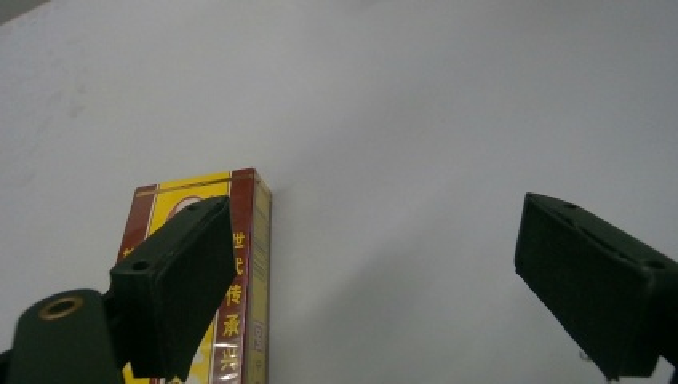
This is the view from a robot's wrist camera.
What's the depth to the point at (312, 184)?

17.3 cm.

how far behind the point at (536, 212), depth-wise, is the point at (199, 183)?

7.0 cm.

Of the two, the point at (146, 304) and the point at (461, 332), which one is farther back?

The point at (461, 332).

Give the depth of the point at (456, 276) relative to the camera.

13.9 cm.

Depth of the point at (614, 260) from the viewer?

6.4 cm.

